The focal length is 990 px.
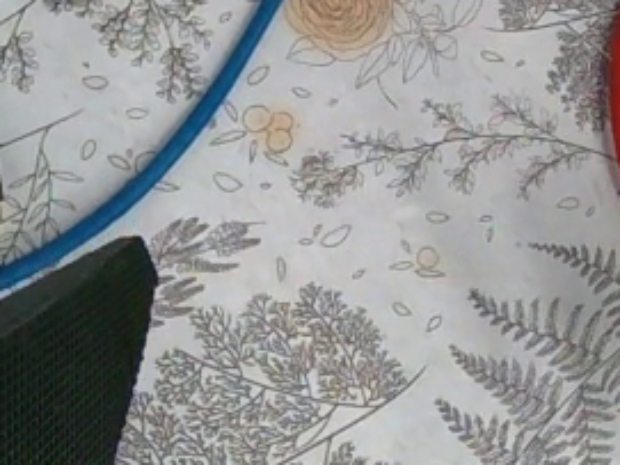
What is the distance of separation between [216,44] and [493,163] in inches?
4.04

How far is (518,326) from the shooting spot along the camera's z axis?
1.097ft

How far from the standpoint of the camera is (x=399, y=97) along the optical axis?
1.090 ft

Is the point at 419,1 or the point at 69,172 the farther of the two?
the point at 419,1

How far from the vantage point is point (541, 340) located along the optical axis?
0.34 m

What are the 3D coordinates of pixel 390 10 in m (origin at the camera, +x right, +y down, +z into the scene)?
(0.028, -0.077, 0.335)

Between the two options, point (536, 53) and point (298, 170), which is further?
point (536, 53)

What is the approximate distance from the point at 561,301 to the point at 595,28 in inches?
4.10

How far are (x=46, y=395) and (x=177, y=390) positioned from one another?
187mm

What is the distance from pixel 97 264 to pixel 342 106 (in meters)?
0.20

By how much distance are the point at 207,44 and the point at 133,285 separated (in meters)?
0.18

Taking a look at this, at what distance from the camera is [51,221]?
0.30 meters

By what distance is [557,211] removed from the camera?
1.127 ft

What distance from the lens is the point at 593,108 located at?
1.158 feet

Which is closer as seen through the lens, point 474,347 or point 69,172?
point 69,172

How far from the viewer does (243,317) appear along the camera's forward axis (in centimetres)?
31.0

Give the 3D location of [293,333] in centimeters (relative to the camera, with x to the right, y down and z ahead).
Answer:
(-0.4, 3.0, 31.4)

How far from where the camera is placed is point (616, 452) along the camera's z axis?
1.113 feet

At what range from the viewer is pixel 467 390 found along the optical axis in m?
0.33

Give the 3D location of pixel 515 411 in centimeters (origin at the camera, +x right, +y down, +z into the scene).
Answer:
(7.0, 6.0, 33.1)

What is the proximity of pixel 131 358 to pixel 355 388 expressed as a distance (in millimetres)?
177
